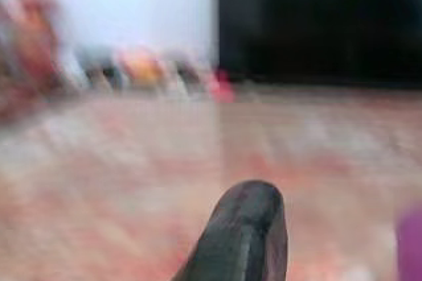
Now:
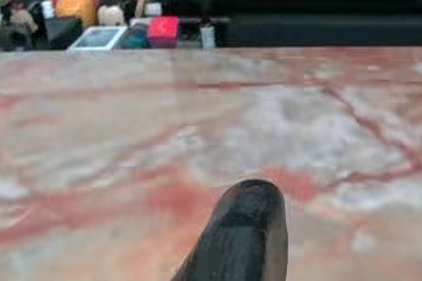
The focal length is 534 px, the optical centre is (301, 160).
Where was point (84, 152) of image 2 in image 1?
[185, 139]
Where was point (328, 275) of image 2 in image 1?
[360, 199]
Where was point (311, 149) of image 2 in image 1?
[346, 147]
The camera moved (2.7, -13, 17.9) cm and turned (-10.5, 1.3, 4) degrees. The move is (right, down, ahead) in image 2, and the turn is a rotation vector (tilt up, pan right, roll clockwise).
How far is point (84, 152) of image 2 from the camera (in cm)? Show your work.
In image 1: (185, 139)
Lens distortion: small
With the camera's turn undone = (185, 139) rotated by (10.5, -1.3, -4) degrees = (165, 48)
Parallax in y = 48 - 152 = -104 px
Pixels from centre = 48 - 160 = -112 px
Depth = (focal length × move down - pixels from centre × move ahead) / parallax = (534 × (-13) - (-112) × 17.9) / (-104) = (-6942 - (-2004.8)) / (-104) = -4937.2 / (-104) = 47.5 cm
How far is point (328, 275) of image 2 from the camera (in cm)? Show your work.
In image 1: (360, 199)
Lens distortion: small
With the camera's turn undone = (360, 199) rotated by (10.5, -1.3, -4) degrees = (347, 97)
Parallax in y = 97 - 275 = -178 px
Pixels from centre = 97 - 160 = -63 px
Depth = (focal length × move down - pixels from centre × move ahead) / parallax = (534 × (-13) - (-63) × 17.9) / (-178) = (-6942 - (-1127.7)) / (-178) = -5814.3 / (-178) = 32.7 cm
